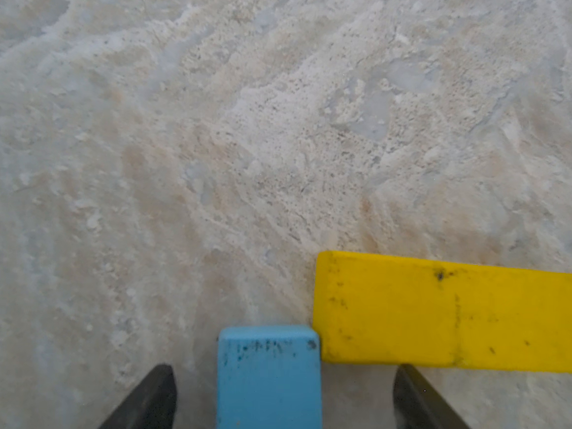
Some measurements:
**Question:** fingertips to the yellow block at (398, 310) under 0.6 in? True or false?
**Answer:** False

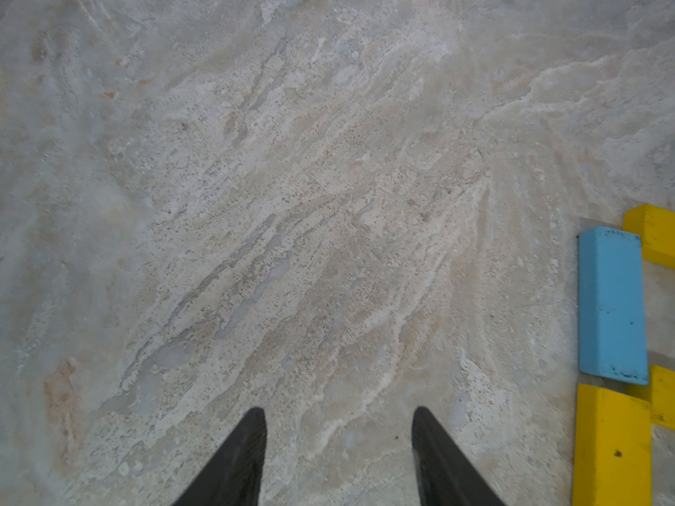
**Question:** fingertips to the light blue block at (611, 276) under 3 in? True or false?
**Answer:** False

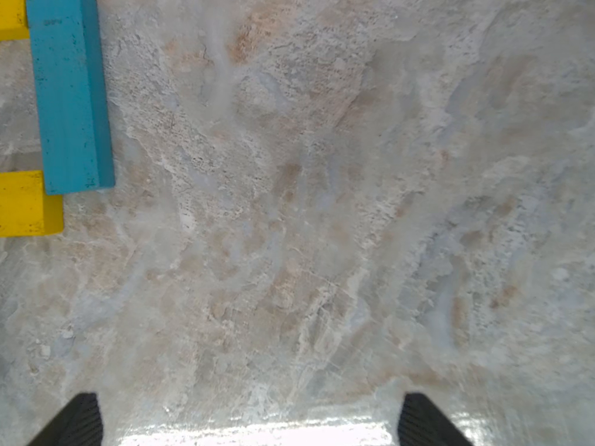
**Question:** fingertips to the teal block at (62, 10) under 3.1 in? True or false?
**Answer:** False

